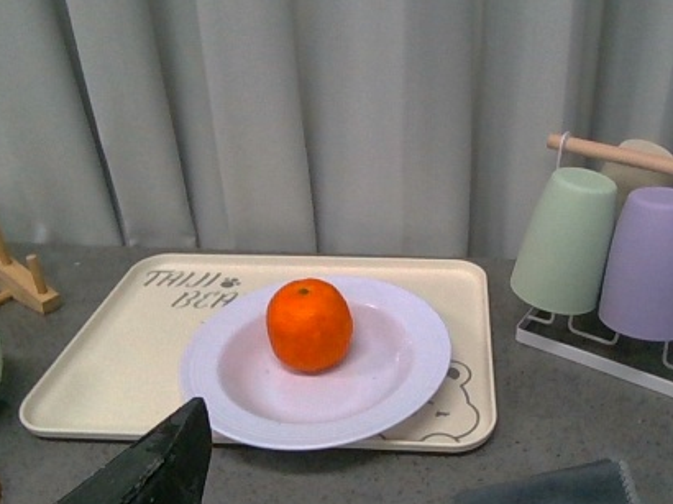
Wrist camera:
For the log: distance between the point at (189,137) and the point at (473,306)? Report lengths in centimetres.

That's roughly 35.6 cm.

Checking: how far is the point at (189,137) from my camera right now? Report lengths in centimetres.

Maybe 73.4 cm.

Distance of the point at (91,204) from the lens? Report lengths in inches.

Roughly 30.7 in.

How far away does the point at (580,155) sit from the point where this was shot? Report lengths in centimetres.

53.8 cm from the camera.

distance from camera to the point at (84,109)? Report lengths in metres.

I'd estimate 0.738 m.

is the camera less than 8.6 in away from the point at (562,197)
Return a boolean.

False

